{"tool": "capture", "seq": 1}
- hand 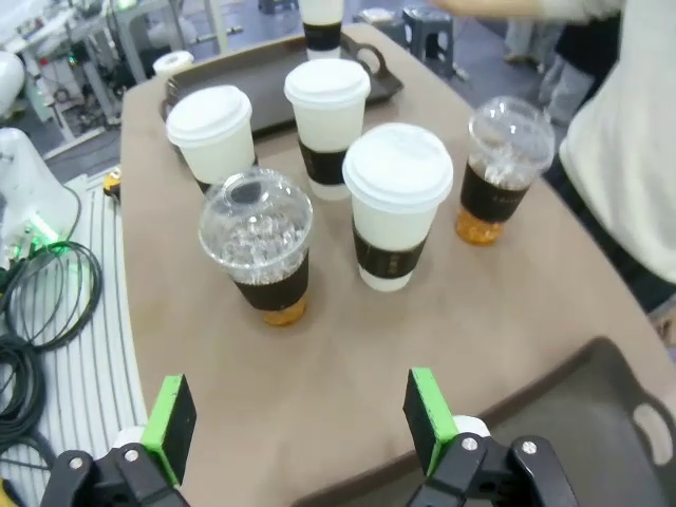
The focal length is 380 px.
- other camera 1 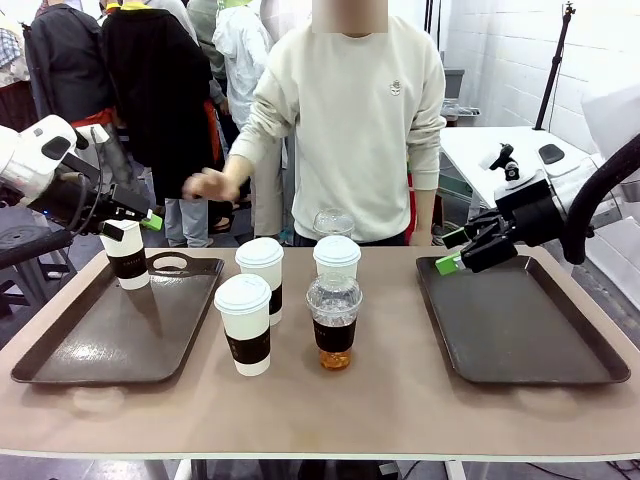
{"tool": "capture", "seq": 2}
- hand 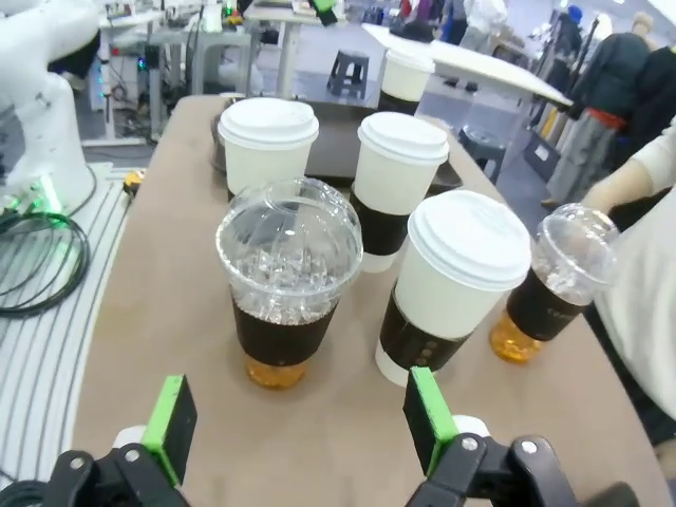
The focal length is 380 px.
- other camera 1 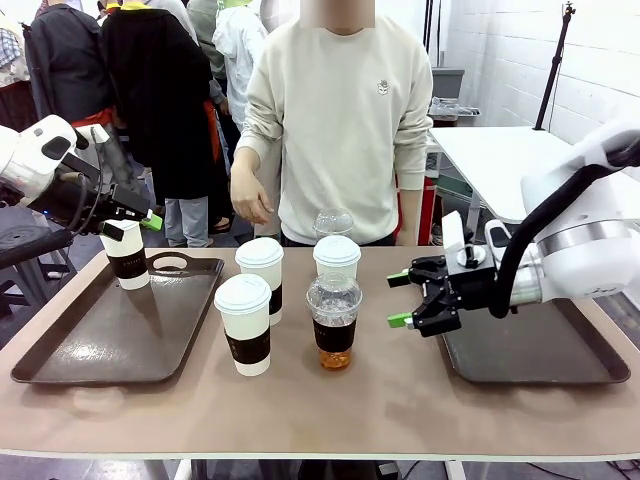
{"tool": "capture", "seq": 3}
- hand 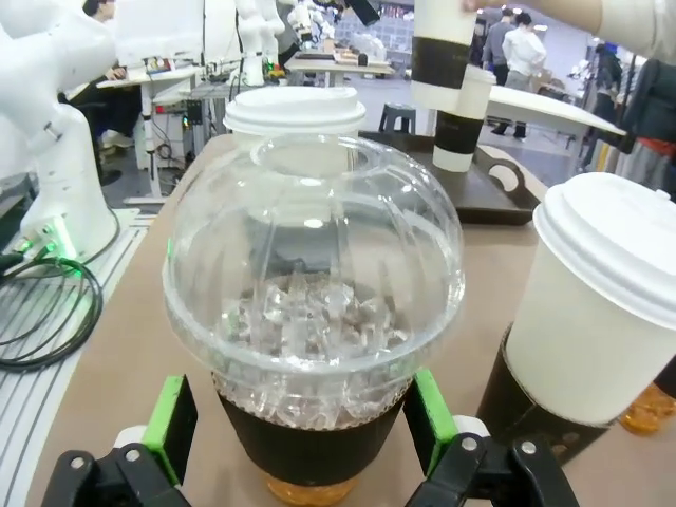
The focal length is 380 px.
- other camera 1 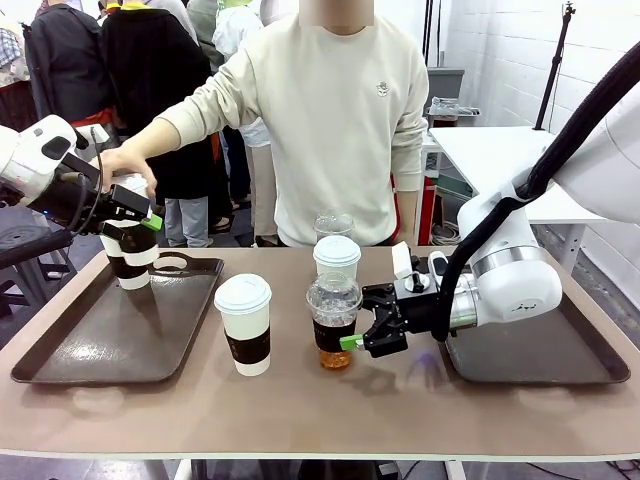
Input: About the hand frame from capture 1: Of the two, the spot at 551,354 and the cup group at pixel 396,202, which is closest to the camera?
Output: The cup group at pixel 396,202 is closer.
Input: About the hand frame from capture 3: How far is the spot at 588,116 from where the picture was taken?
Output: Its depth is about 1720 millimeters.
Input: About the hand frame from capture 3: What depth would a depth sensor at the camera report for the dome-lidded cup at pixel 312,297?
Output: Roughly 77 millimeters from the viewpoint.
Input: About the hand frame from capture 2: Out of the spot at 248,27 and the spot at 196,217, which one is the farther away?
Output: Probably the spot at 248,27.
